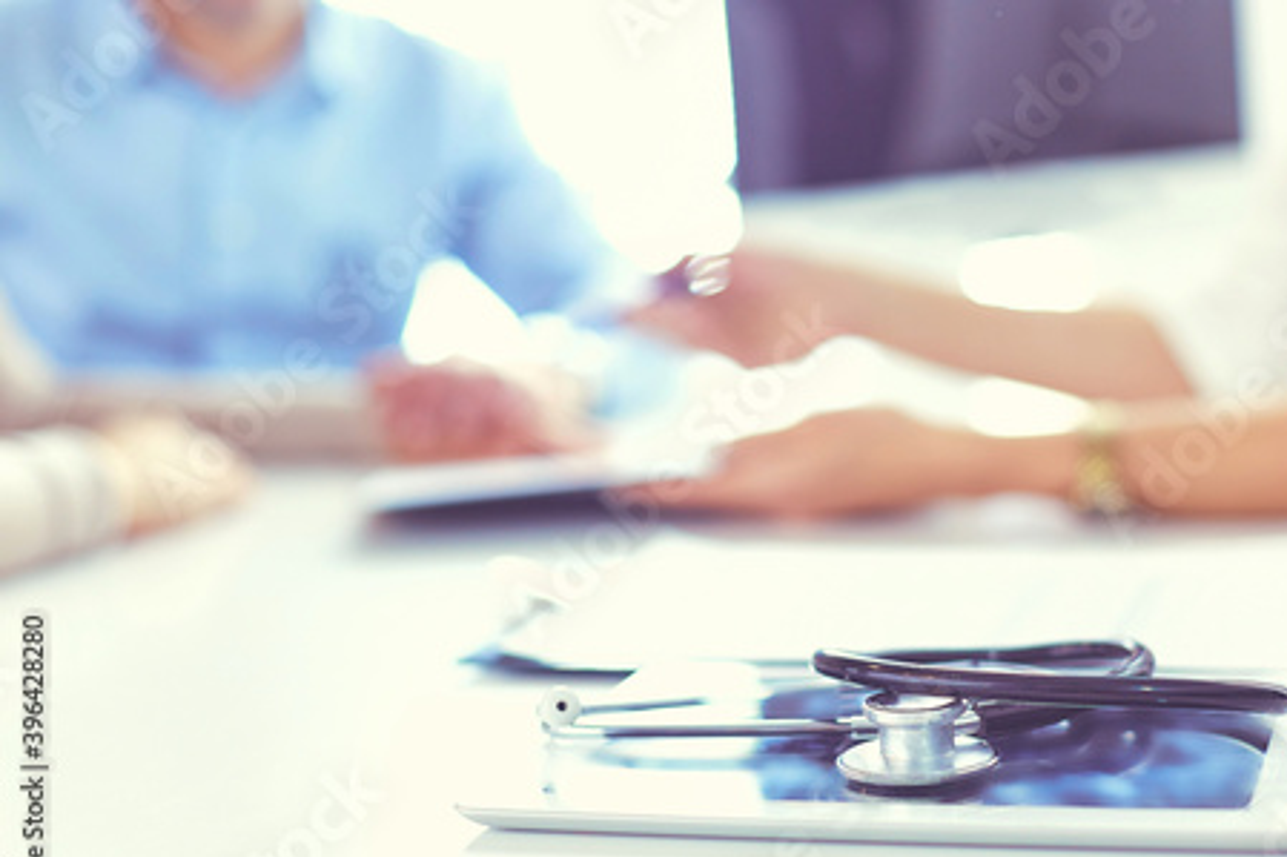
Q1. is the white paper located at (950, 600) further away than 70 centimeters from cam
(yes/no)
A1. yes

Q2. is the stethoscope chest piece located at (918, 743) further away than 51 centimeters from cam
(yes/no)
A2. yes

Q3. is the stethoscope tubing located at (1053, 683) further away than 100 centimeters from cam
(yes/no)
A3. no

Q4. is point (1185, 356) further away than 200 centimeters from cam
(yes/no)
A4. no

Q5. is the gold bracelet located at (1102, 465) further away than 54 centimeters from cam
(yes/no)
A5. yes

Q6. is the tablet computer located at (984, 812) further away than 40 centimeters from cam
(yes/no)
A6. yes

